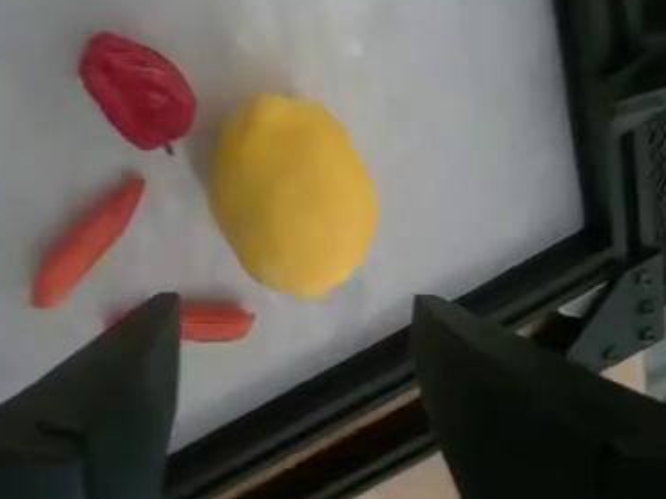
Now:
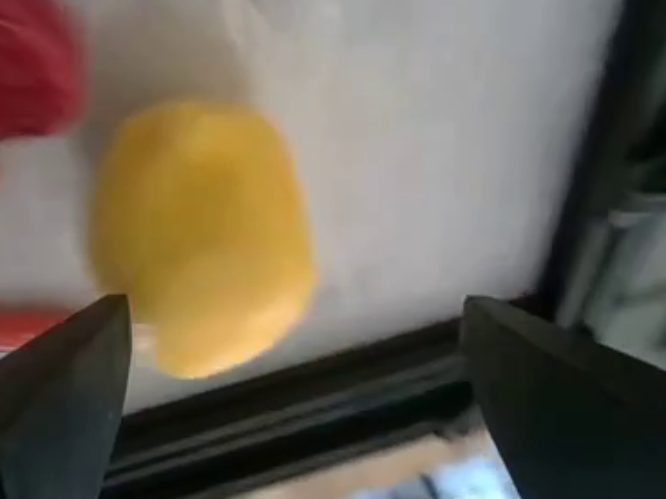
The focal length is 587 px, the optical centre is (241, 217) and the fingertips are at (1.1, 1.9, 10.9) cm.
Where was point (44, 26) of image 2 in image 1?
[170, 67]
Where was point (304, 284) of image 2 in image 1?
[369, 219]
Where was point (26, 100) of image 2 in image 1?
[165, 114]
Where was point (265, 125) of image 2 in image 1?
[315, 105]
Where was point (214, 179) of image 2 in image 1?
[291, 135]
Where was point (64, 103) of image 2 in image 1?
[188, 111]
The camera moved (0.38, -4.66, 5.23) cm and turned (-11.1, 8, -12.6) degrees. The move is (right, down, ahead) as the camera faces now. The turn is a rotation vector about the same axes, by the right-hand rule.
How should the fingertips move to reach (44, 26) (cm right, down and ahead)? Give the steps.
Match in image 1: (170, 67)
Lens distortion: small
Without the rotation = (170, 67) rotated by (11.1, -8, 12.6) degrees = (128, -90)
Parallax in y = -90 - 26 = -116 px
Pixels from centre = -90 - 217 = -307 px
Depth = (focal length · move down - pixels from centre · move ahead) / parallax = (587 · (-4.66) - (-307) · 5.23) / (-116) = (-2735.42 - (-1605.61)) / (-116) = -1129.81 / (-116) = 9.7 cm
Right of the camera = (x - centre x) · depth / focal length = (44 - 241) · 9.7 / 587 = -3.3 cm
Down from the camera = (y - centre y) · depth / focal length = (26 - 217) · 9.7 / 587 = -3.2 cm
From the fingertips = (right, down, depth) - fingertips = (-3.3, -3.2, 9.7) - (1.1, 1.9, 10.9) = (-4.4, -5.1, -1.2) cm
If I closed now, would that point be between the fingertips? no
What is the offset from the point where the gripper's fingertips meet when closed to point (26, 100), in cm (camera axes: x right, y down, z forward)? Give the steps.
Match in image 1: (165, 114)
Lens distortion: small
Without the rotation = (165, 114) rotated by (11.1, -8, 12.6) degrees = (113, -38)
Parallax in y = -38 - 100 = -138 px
Pixels from centre = -38 - 217 = -255 px
Depth = (focal length · move down - pixels from centre · move ahead) / parallax = (587 · (-4.66) - (-255) · 5.23) / (-138) = (-2735.42 - (-1333.65)) / (-138) = -1401.77 / (-138) = 10.2 cm
Right of the camera = (x - centre x) · depth / focal length = (26 - 241) · 10.2 / 587 = -3.7 cm
Down from the camera = (y - centre y) · depth / focal length = (100 - 217) · 10.2 / 587 = -2.0 cm
From the fingertips = (right, down, depth) - fingertips = (-3.7, -2.0, 10.2) - (1.1, 1.9, 10.9) = (-4.8, -3.9, -0.7) cm
If I closed now, would that point be between the fingertips? no
